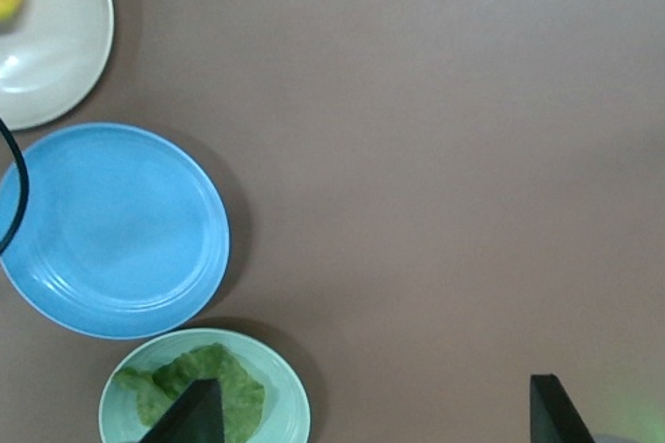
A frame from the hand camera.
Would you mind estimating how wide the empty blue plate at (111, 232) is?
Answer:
about 17.8 centimeters
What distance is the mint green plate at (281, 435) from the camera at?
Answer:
about 53.2 centimeters
